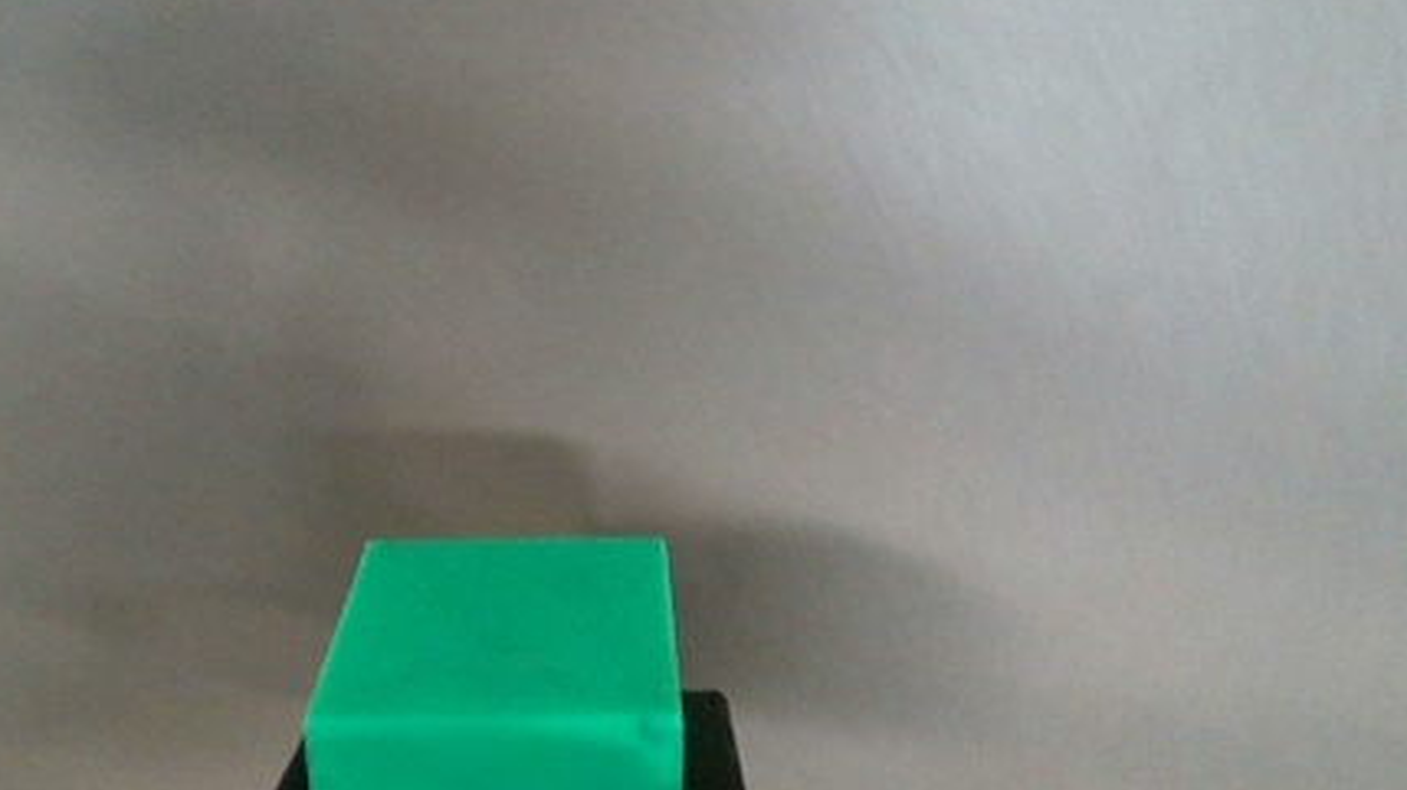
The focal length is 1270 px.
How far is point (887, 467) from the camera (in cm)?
17.8
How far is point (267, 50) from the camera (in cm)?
16.8
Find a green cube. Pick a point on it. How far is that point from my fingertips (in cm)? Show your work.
Where the fingertips would meet: pixel (521, 762), depth ≈ 16.4 cm
Green cube: pixel (500, 703), depth ≈ 12.2 cm
Ahead = object depth - fingertip depth = 12.2 - 16.4 = -4.2 cm
Right of the fingertips ≈ 0.1 cm
Down from the fingertips ≈ -2.1 cm
Total distance = sqrt(ahead^2 + right^2 + down^2) = sqrt((-4.2)^2 + 0.1^2 + (-2.1)^2) = 4.7 cm
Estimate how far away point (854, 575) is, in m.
0.18
